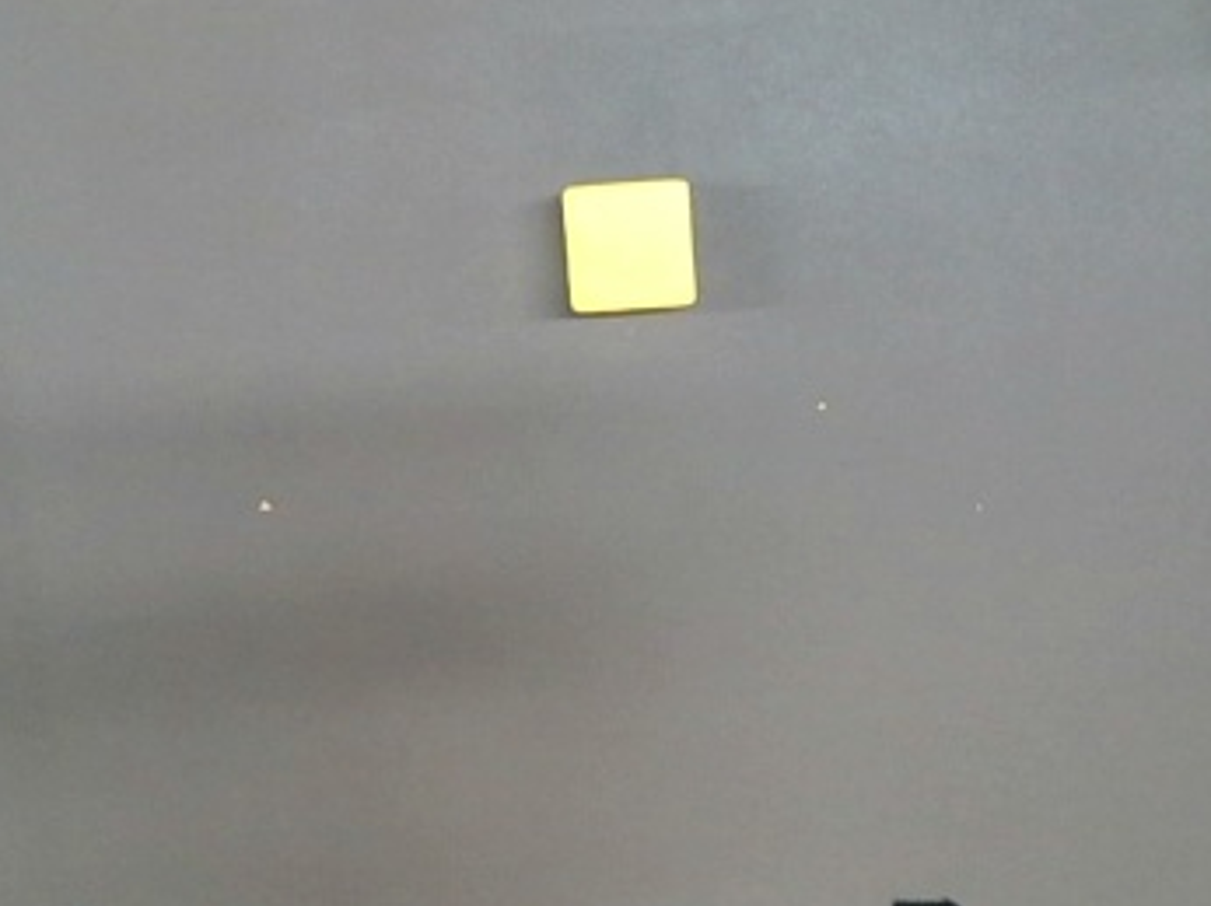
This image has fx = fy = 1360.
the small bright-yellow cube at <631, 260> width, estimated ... 5 centimeters.
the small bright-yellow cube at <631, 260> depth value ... 53 centimeters.
